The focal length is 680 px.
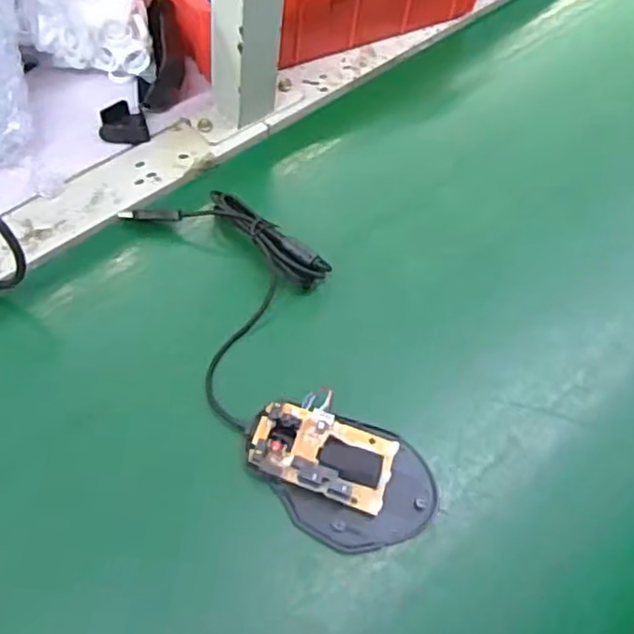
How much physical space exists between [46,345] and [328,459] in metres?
0.198

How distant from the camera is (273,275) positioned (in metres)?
0.473

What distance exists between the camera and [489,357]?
458 millimetres

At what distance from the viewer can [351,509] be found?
0.398 m

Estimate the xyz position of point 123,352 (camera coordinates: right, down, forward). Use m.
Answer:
(-0.129, 0.023, 0.437)

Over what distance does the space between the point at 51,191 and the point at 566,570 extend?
41.9 centimetres

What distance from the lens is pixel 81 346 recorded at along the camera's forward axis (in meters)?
0.438

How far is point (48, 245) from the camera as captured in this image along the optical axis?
475 millimetres

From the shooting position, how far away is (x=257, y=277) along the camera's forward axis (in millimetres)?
471

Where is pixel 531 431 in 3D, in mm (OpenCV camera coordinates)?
(126, 68, 439)

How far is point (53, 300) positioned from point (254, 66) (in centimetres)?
23.1

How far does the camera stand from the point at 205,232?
1.626 feet

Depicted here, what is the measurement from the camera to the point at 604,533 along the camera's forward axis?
411 millimetres

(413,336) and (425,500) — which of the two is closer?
(425,500)

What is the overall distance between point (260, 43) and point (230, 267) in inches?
6.66

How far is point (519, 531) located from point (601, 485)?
2.32 inches

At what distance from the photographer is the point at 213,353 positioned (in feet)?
1.444

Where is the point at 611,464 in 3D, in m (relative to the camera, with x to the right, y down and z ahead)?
(0.169, 0.085, 0.432)

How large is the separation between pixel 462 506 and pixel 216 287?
20.6 cm

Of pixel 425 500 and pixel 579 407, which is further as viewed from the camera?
pixel 579 407
